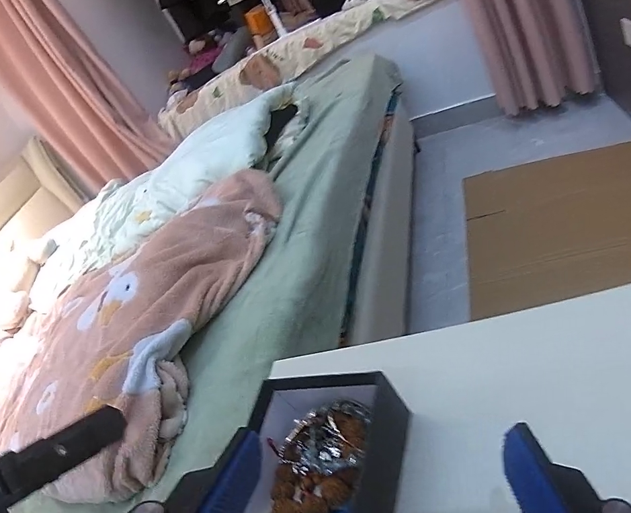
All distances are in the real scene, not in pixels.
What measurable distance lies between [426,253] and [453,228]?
122mm

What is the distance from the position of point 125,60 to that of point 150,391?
85.03 inches

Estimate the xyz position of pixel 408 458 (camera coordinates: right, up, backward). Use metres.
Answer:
(0.064, -0.144, -0.267)

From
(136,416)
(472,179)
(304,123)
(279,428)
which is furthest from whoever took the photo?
(472,179)

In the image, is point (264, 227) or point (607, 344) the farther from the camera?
point (264, 227)

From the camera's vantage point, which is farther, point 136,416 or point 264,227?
point 264,227

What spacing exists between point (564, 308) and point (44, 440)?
0.355m

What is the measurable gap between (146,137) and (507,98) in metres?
1.683

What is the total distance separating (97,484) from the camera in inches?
14.80

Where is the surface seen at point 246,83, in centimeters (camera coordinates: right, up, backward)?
(-33.1, 79.0, -176.1)

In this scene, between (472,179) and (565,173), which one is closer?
(565,173)

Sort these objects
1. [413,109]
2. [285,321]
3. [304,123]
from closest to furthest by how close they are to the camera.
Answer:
[285,321] → [304,123] → [413,109]

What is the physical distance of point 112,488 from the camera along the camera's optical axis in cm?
37.8

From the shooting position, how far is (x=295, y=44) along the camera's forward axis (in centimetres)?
160.3

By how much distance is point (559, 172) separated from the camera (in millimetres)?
1106

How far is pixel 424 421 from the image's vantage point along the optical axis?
284mm

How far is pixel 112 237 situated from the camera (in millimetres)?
1135

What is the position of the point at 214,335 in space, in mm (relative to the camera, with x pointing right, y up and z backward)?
(-137, -101, -536)

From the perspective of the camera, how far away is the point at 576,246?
86.8cm

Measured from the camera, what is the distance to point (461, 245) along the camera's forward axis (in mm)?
1095

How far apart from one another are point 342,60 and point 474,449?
1636mm

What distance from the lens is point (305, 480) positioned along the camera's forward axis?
0.277 m

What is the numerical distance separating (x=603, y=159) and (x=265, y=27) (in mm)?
1487
